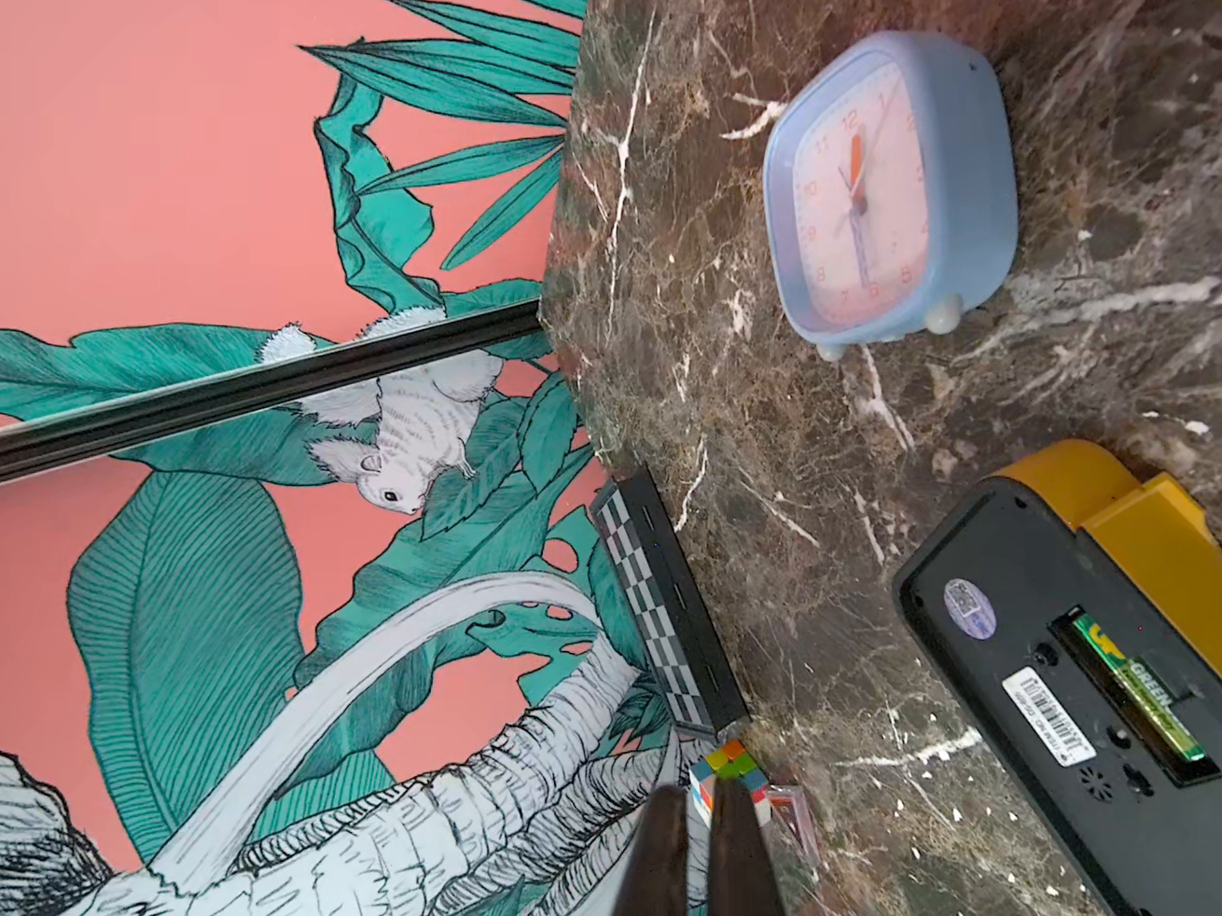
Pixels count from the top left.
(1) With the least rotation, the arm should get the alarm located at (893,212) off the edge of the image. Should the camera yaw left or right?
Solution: Left
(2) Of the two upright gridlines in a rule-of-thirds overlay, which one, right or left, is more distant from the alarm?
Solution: Left
